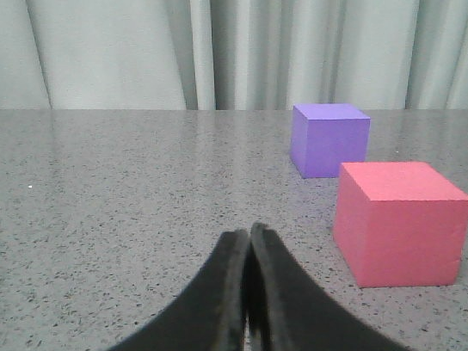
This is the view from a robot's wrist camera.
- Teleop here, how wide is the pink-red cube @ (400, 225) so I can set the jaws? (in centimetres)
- 8.5 cm.
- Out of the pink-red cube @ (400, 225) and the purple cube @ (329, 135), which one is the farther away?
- The purple cube.
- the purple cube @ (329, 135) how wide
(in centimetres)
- 7.9 cm.
